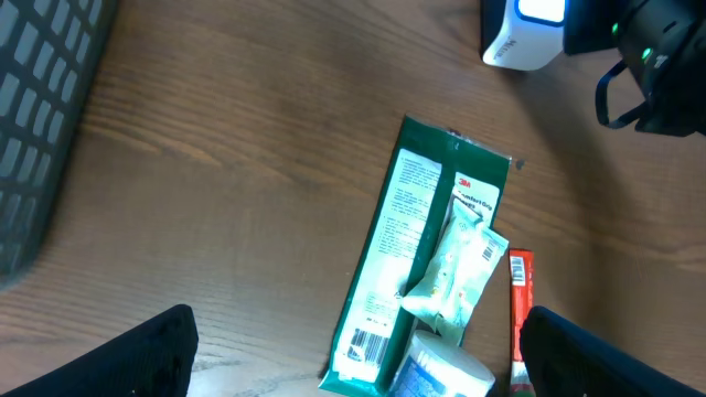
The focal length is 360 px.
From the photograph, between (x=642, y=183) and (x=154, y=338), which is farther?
(x=642, y=183)

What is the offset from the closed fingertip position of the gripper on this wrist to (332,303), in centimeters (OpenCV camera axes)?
(-2.3, 7.4, 27.4)

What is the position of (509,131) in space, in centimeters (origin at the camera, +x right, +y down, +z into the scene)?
(19.3, -8.5, 44.7)

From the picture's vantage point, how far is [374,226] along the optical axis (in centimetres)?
38.4

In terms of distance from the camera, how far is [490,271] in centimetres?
38.7

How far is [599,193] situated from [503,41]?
0.236m

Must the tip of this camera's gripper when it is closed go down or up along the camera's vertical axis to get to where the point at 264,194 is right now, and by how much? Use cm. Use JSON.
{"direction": "up", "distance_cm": 3.9}

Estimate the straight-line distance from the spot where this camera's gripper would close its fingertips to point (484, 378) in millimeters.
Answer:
266

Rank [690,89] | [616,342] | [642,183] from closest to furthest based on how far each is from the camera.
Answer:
[690,89], [616,342], [642,183]

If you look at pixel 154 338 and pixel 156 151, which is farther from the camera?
pixel 156 151

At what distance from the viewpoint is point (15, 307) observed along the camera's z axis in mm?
309

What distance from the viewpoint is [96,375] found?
0.061m

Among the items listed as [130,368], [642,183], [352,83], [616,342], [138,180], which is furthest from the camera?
[642,183]

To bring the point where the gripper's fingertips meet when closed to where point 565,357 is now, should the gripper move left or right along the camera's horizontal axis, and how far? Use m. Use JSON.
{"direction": "right", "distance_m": 0.047}

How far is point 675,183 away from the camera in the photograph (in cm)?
49.8

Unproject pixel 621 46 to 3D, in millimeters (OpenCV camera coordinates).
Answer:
(178, -102, 237)

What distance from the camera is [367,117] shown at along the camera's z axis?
0.407m

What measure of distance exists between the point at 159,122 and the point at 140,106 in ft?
0.080

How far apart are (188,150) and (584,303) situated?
1.607ft

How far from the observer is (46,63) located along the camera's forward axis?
0.256 metres

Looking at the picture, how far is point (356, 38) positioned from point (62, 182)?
1.103 feet

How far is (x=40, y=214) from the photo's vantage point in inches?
11.95

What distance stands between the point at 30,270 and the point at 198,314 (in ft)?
0.485

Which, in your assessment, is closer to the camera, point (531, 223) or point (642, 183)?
point (531, 223)

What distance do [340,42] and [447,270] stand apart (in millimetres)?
281

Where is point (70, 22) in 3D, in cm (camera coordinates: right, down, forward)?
(-22.0, -13.6, 27.3)

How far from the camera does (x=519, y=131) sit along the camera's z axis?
1.479 ft
